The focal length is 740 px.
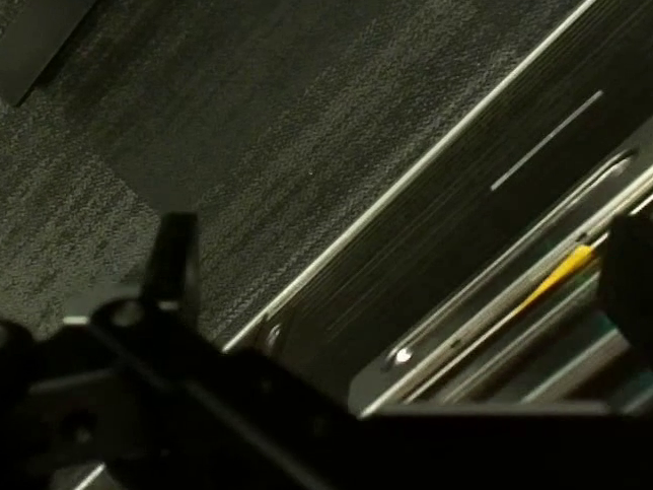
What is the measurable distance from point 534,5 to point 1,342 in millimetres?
999

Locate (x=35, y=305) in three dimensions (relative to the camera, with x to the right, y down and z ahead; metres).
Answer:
(-0.470, 0.099, 1.179)

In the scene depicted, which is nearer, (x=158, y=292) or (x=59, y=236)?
(x=158, y=292)

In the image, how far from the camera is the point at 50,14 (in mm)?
1034

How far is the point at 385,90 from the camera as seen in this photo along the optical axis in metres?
1.035

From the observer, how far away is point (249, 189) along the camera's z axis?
1091 millimetres

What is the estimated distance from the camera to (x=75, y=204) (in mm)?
1127

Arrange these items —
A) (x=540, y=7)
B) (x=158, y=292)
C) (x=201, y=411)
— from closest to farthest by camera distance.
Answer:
1. (x=201, y=411)
2. (x=158, y=292)
3. (x=540, y=7)

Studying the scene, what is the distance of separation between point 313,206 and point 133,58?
34.2cm

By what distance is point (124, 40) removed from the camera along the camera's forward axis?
3.449ft

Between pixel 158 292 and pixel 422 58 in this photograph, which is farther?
pixel 422 58

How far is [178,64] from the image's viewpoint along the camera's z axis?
1.053 meters

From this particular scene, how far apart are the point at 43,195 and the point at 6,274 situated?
0.497 ft

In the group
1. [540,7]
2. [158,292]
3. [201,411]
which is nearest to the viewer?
[201,411]

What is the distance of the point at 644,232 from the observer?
15.2cm

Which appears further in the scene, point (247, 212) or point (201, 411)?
point (247, 212)

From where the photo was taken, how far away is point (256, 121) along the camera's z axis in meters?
1.063

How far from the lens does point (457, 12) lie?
3.282 ft

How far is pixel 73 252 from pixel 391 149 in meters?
0.520

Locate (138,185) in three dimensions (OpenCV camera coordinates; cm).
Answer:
(-28.6, -9.1, 110.7)

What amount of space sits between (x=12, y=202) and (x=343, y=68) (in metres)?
0.557

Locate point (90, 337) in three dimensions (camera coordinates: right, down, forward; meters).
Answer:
(-0.035, 0.014, 0.110)

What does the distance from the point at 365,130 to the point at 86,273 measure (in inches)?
19.34
